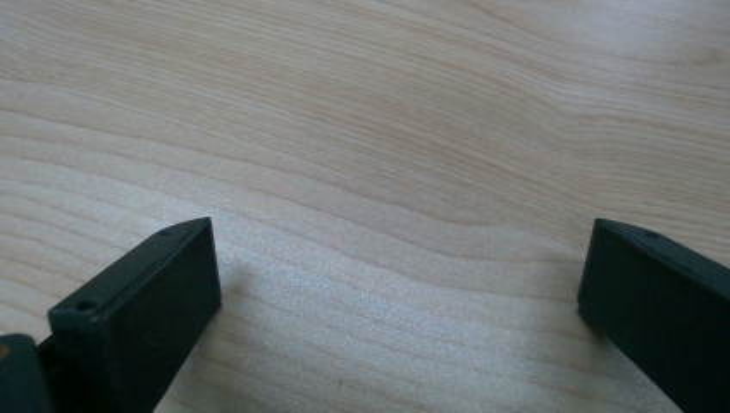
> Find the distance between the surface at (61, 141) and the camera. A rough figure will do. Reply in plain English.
The surface at (61, 141) has a depth from the camera of 12 cm.
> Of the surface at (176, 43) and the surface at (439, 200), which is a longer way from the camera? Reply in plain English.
Between the surface at (176, 43) and the surface at (439, 200), the one lying at greater depth is the surface at (176, 43).
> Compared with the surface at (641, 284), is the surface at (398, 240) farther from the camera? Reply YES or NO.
YES
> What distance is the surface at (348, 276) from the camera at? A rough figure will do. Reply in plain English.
The photo places the surface at (348, 276) at a depth of 10 cm.
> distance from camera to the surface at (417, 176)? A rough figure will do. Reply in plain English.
The distance from the camera to the surface at (417, 176) is 11 cm.
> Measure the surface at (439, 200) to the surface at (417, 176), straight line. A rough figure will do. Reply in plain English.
The actual distance between the surface at (439, 200) and the surface at (417, 176) is close to 1 cm.
